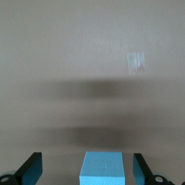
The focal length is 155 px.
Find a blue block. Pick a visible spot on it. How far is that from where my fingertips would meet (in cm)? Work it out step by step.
Where the fingertips would meet: pixel (88, 156), depth ≈ 16.4 cm
Blue block: pixel (102, 170), depth ≈ 18.9 cm
Forward = object depth - fingertip depth = 18.9 - 16.4 = 2.5 cm
Right of the fingertips ≈ 1.5 cm
Down from the fingertips ≈ 2.7 cm
Straight-line distance = √(forward² + right² + down²) = √(2.5² + 1.5² + 2.7²) = 4.0 cm
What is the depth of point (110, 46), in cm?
21.8
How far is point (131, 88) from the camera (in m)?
0.230
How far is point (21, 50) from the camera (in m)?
0.229
